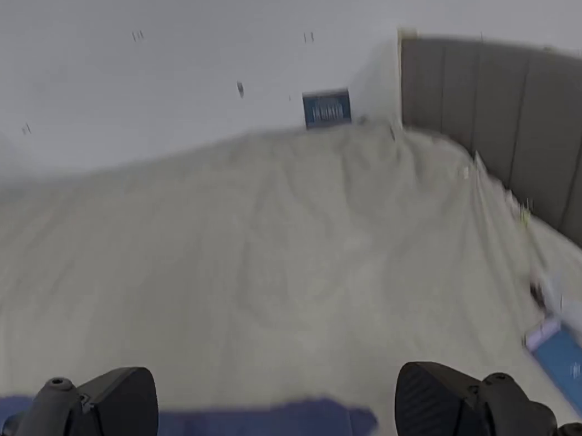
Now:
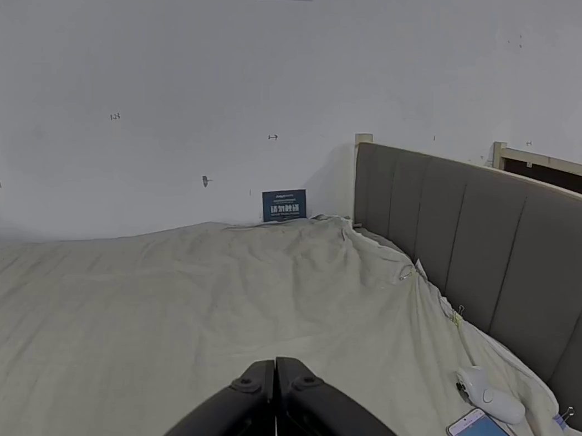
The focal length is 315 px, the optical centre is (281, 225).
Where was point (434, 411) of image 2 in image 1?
[509, 318]
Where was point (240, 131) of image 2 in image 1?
[272, 33]
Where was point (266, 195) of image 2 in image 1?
[306, 98]
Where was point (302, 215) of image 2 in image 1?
[347, 117]
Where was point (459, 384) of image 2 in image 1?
[533, 289]
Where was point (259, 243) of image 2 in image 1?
[303, 145]
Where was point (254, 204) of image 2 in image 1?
[294, 108]
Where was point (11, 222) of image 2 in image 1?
[44, 164]
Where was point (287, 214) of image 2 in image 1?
[330, 117]
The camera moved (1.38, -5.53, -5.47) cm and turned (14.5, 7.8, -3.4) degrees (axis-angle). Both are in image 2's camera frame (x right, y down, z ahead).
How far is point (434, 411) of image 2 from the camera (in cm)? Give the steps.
Match in image 1: (509, 318)
Lens distortion: too large to triangulate
Estimated depth ≈ 37.6 cm
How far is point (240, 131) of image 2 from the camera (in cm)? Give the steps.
Match in image 1: (272, 33)
Lens distortion: too large to triangulate
Estimated depth ≈ 116.8 cm
